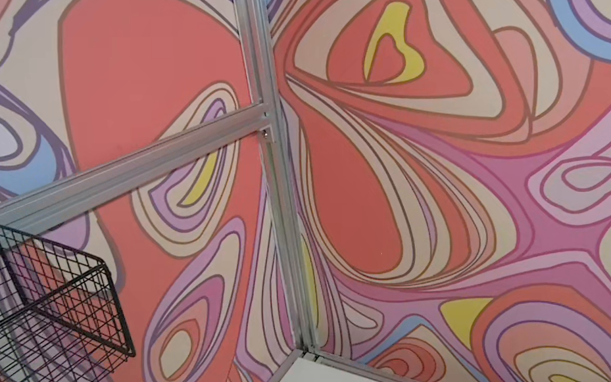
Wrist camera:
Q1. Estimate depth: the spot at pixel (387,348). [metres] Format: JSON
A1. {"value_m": 0.816}

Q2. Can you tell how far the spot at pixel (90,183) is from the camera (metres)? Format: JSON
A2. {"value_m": 0.513}

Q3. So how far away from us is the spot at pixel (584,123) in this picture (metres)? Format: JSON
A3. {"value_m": 0.499}

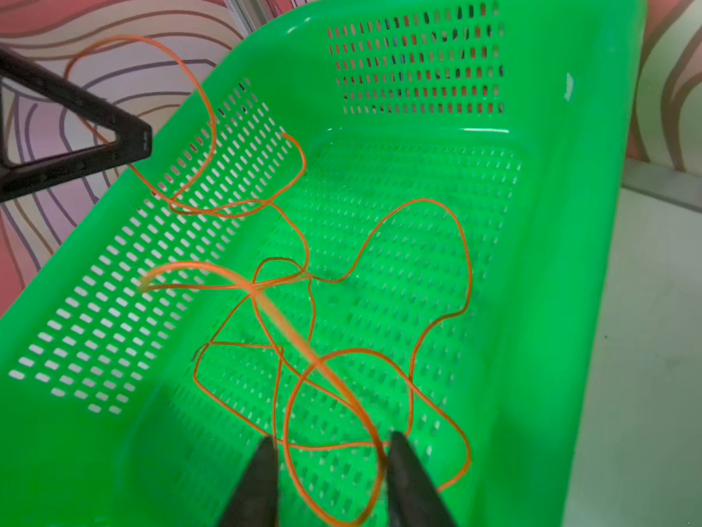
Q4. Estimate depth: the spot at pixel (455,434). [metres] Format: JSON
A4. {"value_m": 0.185}

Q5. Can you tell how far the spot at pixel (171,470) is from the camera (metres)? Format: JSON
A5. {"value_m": 0.232}

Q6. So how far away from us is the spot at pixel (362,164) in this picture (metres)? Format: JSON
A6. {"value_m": 0.311}

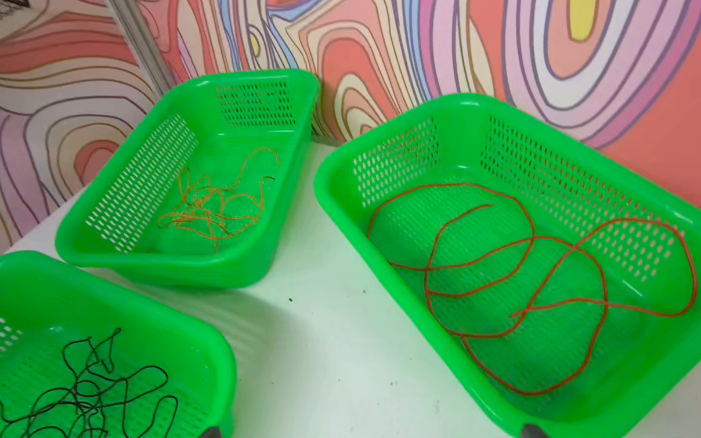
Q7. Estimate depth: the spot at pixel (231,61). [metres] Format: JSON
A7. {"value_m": 0.716}

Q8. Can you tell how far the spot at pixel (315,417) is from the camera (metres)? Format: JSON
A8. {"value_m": 0.376}

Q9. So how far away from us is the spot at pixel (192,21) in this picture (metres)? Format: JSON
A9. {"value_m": 0.700}

